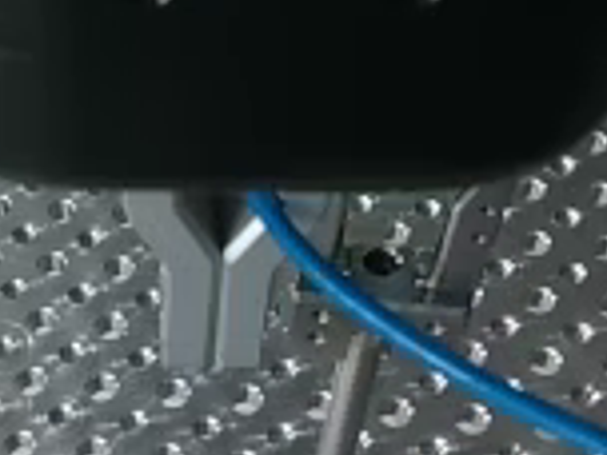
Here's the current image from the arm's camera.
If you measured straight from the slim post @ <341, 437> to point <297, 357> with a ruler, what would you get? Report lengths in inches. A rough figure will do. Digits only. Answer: 3
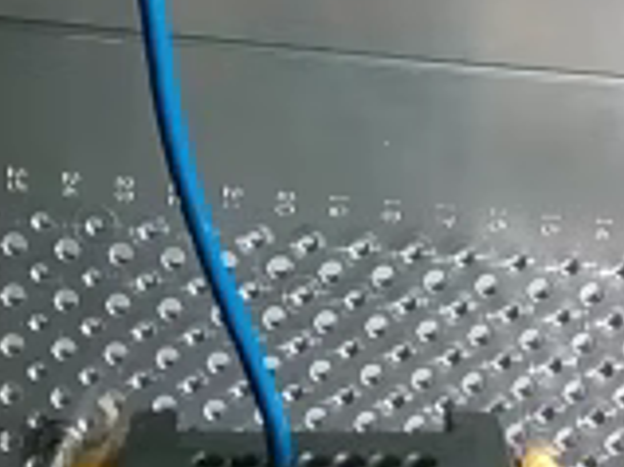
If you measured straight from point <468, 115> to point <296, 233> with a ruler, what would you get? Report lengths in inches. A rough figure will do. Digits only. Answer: 3
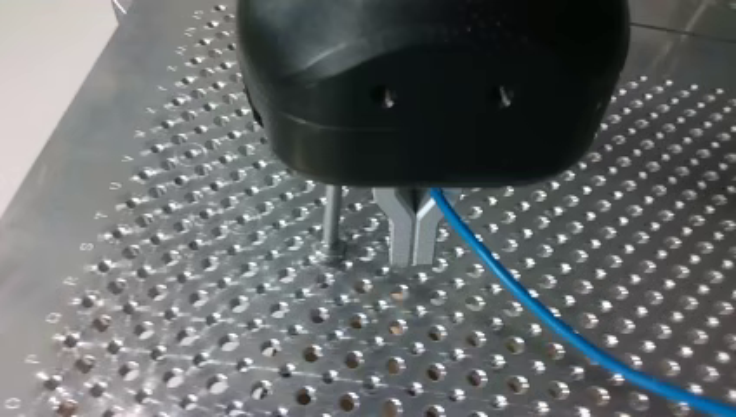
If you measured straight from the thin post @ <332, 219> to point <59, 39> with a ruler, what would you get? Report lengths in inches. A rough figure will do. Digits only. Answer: 11
